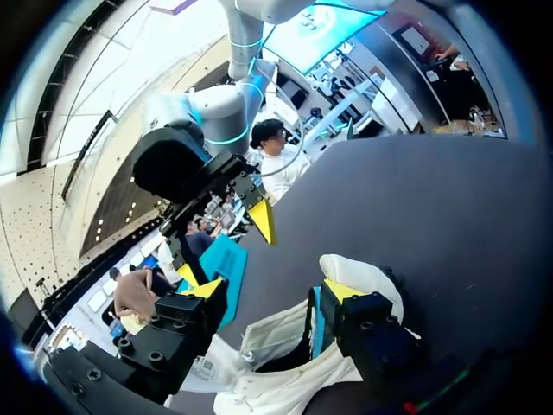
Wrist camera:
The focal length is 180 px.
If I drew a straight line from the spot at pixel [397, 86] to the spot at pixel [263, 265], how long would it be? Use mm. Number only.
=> 1898
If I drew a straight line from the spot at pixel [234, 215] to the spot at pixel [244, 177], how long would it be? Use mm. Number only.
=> 2303
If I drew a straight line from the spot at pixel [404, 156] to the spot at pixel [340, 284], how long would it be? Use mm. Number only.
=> 359
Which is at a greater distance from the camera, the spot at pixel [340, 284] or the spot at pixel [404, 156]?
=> spot at pixel [404, 156]
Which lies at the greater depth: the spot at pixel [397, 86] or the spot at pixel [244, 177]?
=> spot at pixel [397, 86]
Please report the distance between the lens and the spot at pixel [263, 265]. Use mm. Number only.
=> 533
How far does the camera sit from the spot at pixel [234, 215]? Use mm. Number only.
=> 2427
